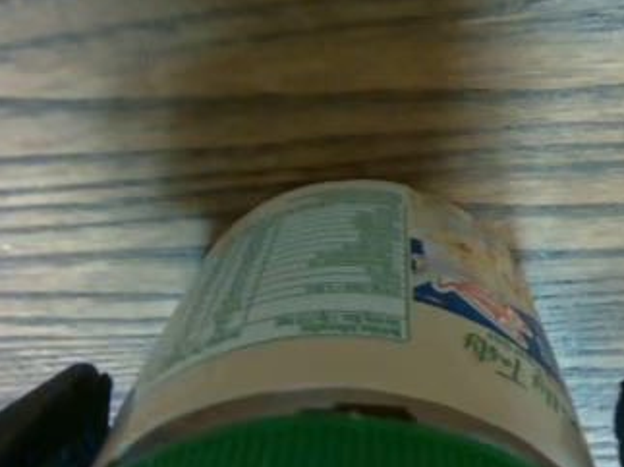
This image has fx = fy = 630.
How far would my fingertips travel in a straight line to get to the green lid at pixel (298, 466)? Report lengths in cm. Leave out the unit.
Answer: 4.0
